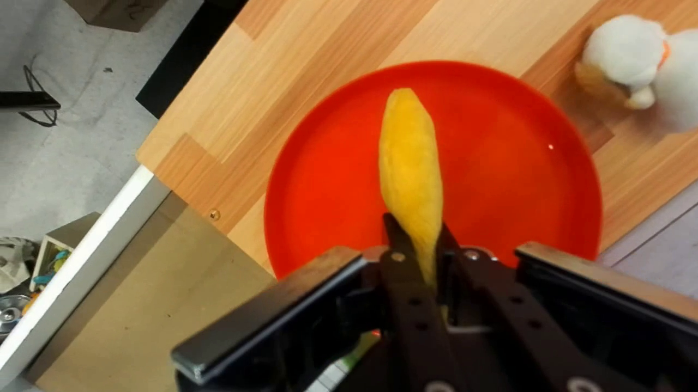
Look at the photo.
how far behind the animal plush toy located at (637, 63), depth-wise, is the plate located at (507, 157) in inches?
2 inches.
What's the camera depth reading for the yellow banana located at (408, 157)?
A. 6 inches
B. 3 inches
A
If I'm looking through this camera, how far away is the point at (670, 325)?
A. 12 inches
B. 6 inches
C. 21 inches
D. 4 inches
D
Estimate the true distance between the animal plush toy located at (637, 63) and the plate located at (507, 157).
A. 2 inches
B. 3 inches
B
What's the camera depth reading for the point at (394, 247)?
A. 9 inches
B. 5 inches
B
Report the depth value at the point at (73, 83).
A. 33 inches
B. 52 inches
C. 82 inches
A
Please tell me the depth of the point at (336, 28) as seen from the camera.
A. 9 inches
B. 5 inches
A
